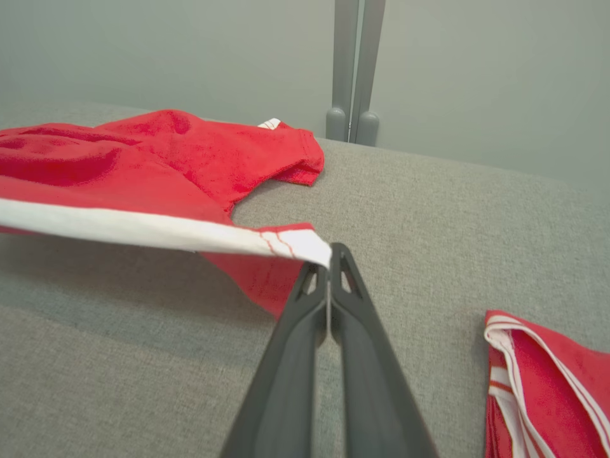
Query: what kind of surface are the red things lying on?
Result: they're on a flat grey surface with a slightly speckled texture.
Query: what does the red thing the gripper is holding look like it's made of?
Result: soft fabric
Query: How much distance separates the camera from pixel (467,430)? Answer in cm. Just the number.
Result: 17.9
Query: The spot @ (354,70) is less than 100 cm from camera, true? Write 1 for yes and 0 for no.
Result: 1
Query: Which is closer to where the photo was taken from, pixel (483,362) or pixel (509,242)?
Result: pixel (483,362)
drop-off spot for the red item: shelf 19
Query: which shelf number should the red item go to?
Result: it should go to shelf 19.
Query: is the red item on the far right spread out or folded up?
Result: folded up
